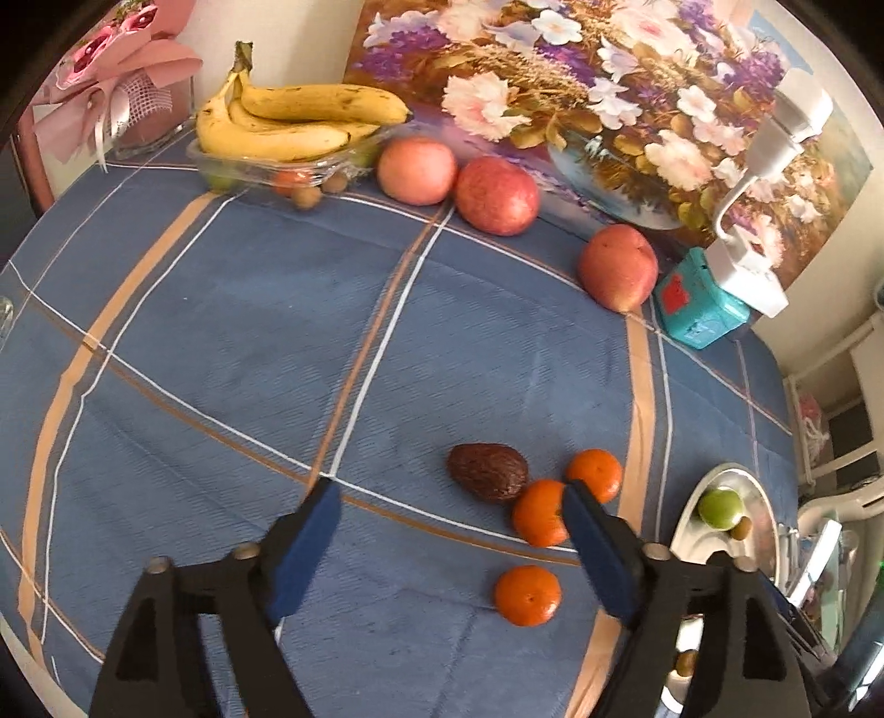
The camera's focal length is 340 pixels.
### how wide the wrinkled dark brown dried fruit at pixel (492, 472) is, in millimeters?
42mm.

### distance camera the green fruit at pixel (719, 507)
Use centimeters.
20.1cm.

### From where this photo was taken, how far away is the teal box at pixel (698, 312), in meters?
0.259m.

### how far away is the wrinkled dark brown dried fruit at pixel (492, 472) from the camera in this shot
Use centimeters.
16.8cm.

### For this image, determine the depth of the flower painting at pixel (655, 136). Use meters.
0.206m.

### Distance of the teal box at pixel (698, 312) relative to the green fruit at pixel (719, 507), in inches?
7.2in.

